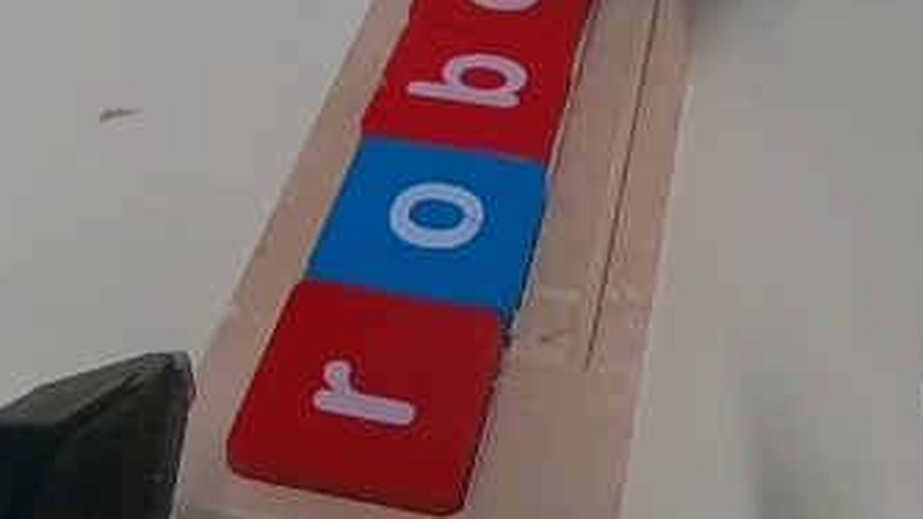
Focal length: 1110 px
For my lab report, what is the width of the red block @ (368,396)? 31 millimetres
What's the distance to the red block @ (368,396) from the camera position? 149 millimetres
